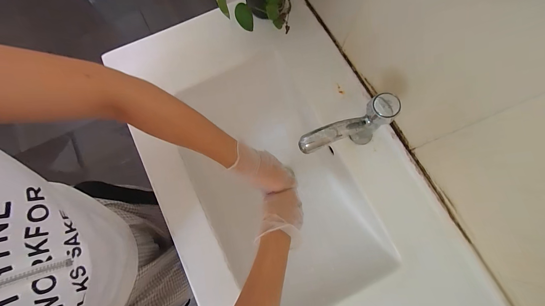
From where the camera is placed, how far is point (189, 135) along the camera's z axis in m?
0.34

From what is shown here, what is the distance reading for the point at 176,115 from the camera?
0.31 metres

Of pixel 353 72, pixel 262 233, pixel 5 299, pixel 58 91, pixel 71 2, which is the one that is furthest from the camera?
pixel 71 2

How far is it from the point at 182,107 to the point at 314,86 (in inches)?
11.32

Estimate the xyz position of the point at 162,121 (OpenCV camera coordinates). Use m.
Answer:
(-0.143, -0.041, 0.309)

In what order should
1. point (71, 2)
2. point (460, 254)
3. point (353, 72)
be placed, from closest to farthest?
point (460, 254)
point (353, 72)
point (71, 2)

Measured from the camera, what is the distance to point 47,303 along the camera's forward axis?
189mm

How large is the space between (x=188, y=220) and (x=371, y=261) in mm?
338

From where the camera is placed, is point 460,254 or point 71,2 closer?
point 460,254

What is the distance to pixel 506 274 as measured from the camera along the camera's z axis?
14.43 inches

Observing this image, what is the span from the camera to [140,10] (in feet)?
5.75

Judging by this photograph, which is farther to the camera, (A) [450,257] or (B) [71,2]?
(B) [71,2]

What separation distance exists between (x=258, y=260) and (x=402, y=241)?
269 millimetres

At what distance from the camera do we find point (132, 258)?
0.40 meters

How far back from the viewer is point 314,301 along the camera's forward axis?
0.41 metres

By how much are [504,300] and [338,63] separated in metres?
0.50

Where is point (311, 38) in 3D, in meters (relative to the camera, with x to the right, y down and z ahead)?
(0.086, -0.253, 0.522)

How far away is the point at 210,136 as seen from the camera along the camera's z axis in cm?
35.0

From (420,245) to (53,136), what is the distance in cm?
74.8

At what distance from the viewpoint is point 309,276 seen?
0.45 meters

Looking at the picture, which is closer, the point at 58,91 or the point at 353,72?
the point at 58,91

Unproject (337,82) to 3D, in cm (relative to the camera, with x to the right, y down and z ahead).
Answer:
(13.3, -14.3, 48.4)

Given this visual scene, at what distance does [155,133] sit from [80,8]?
6.524 ft
